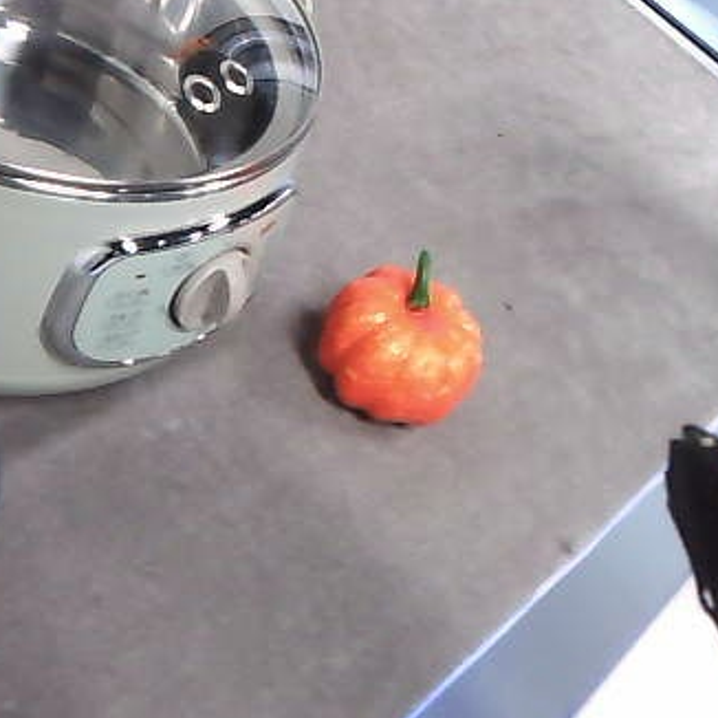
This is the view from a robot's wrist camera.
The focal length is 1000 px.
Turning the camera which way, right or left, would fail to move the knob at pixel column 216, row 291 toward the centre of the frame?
Right.
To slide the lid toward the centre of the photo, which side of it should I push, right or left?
Left.
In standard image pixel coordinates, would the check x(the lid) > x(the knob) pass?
No.
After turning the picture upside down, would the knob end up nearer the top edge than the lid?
Yes.
